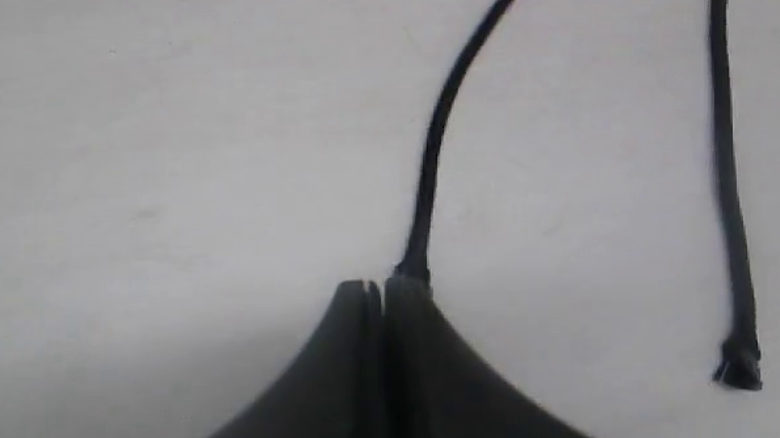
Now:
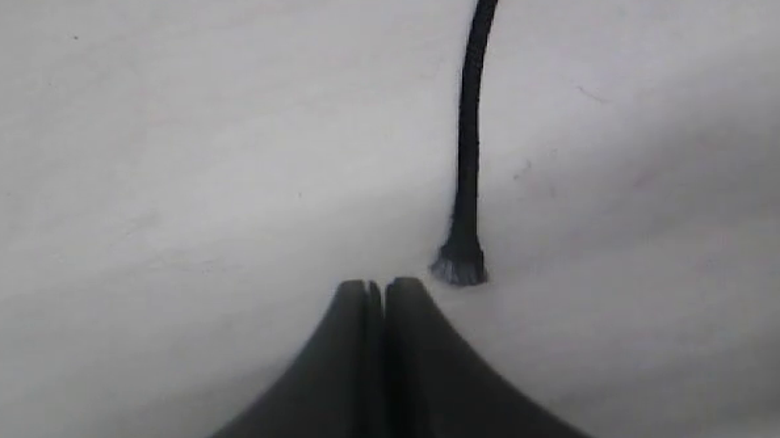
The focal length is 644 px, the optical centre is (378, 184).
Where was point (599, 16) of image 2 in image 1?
[527, 109]
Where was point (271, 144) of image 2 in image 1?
[269, 163]
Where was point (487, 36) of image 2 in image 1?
[448, 108]
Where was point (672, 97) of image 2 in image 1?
[573, 175]
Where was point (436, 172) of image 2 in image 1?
[399, 205]
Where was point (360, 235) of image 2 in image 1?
[333, 247]
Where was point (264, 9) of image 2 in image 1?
[279, 58]
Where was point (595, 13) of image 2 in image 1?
[525, 106]
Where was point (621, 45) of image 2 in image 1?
[541, 132]
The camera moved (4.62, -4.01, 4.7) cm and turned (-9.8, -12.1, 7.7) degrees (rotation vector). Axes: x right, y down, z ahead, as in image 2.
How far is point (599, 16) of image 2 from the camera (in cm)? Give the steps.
Match in image 1: (527, 109)
Lens distortion: small
With the camera's turn undone = (527, 109) rotated by (9.8, 12.1, -7.7) degrees = (668, -48)
Parallax in x = 668 − 599 = 69 px
Pixels from centre = 668 − 378 = 290 px
Depth = (focal length × move right − pixels from centre × move ahead) ÷ parallax = (644 × 4.62 − 290 × 4.7) ÷ 69 = (2975.28 − 1363) ÷ 69 = 1612.28 ÷ 69 = 23.4 cm
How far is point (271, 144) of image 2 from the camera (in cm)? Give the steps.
Match in image 1: (269, 163)
Lens distortion: small
With the camera's turn undone = (269, 163) rotated by (9.8, 12.1, -7.7) degrees = (396, 58)
Parallax in x = 396 − 271 = 125 px
Pixels from centre = 396 − 378 = 18 px
Depth = (focal length × move right − pixels from centre × move ahead) ÷ parallax = (644 × 4.62 − 18 × 4.7) ÷ 125 = (2975.28 − 84.6) ÷ 125 = 2890.68 ÷ 125 = 23.1 cm
